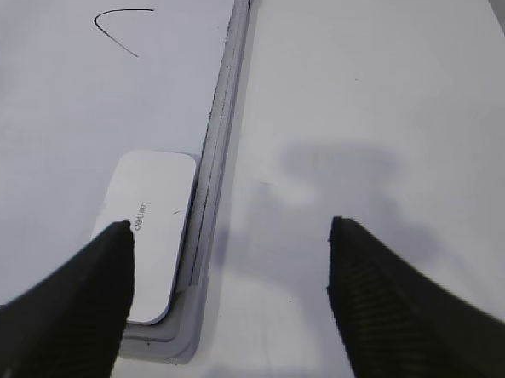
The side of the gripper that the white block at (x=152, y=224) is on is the left.
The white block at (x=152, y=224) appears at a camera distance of 29 centimetres.
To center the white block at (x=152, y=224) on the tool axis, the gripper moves 5 centimetres to the left and 9 centimetres down.
